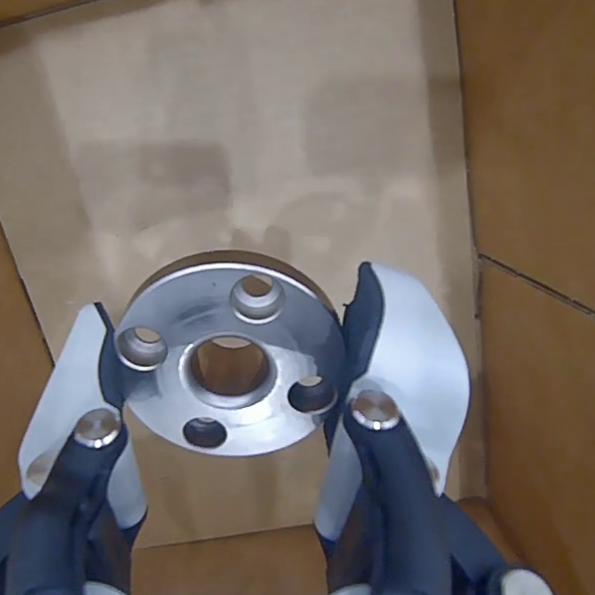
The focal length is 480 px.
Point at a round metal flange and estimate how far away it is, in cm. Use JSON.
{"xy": [237, 361], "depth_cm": 11.5}
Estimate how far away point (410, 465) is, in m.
0.077
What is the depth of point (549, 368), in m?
0.183
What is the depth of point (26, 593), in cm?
6.4
